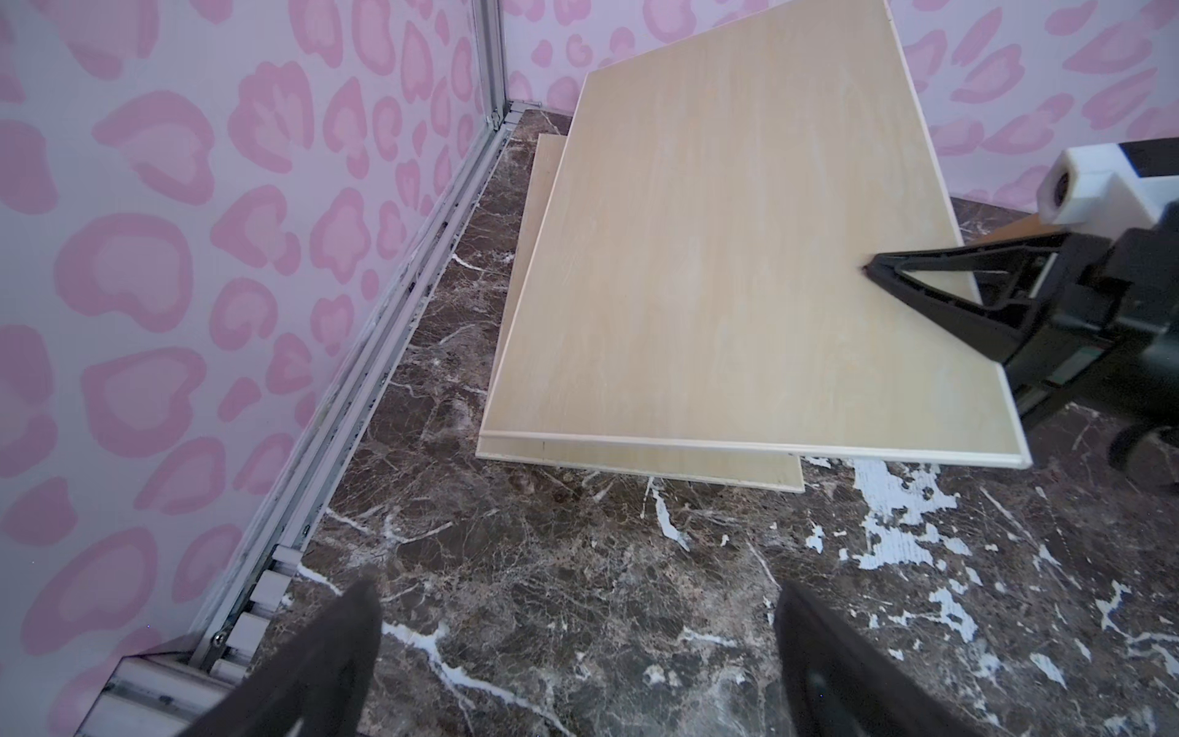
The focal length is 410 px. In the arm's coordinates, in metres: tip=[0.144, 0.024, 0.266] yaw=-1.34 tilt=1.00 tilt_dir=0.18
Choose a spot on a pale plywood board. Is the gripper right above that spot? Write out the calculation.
Pale plywood board: at (706, 326)
Spot straight below the gripper: (553, 619)
Offset right in the picture ≈ 0.094 m
Offset up in the picture ≈ 0.154 m
Picture right, in the arm's axes = (cos(yaw), sin(yaw)) = (cos(-1.34), sin(-1.34)) = (0.229, -0.973)
Picture up, in the arm's axes = (-sin(yaw), cos(yaw)) = (0.973, 0.229)
Move = offset right × picture right + offset up × picture up = 0.094 × (0.229, -0.973) + 0.154 × (0.973, 0.229) = (0.171, -0.056) m
Target = tip + move = (0.144, 0.024) + (0.171, -0.056) = (0.315, -0.032) m
Distance to move = √(0.171² + (-0.056)²) = 0.180 m
Lined up (within 0.02 m)? 0.180 ≥ 0.02, so no
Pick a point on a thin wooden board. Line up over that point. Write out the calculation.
Thin wooden board: at (702, 464)
Spot straight below the gripper: (553, 619)
Offset right in the picture ≈ 0.133 m
Offset up in the picture ≈ 0.114 m
Picture right, in the arm's axes = (cos(yaw), sin(yaw)) = (cos(-1.34), sin(-1.34)) = (0.229, -0.973)
Picture up, in the arm's axes = (-sin(yaw), cos(yaw)) = (0.973, 0.229)
Move = offset right × picture right + offset up × picture up = 0.133 × (0.229, -0.973) + 0.114 × (0.973, 0.229) = (0.141, -0.103) m
Target = tip + move = (0.144, 0.024) + (0.141, -0.103) = (0.285, -0.079) m
Distance to move = √(0.141² + (-0.103)²) = 0.175 m
Lined up before the move (within 0.02 m)? 0.175 ≥ 0.02, so no
